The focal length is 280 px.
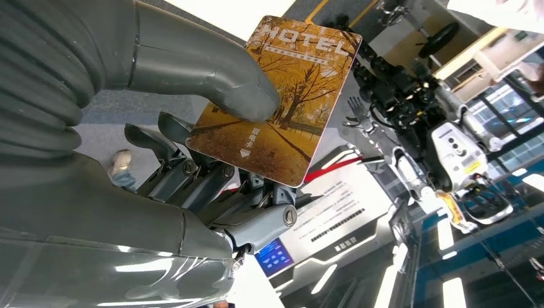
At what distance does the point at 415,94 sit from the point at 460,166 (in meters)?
0.586

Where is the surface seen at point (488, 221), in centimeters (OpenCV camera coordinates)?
(135.0, 39.6, 169.8)

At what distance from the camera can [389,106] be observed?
6.351 ft

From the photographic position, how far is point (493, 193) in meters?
1.750

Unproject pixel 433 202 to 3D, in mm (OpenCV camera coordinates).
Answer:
(1072, 298, 1813)

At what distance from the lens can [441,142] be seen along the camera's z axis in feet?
5.706

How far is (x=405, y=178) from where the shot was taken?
177.2 centimetres

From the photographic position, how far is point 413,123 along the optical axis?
190.7 centimetres

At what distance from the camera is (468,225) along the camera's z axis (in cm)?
176.9

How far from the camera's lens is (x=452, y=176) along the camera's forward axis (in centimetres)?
169.8

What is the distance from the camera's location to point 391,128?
1934mm

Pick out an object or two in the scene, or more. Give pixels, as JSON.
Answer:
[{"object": "room key", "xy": [279, 97]}]
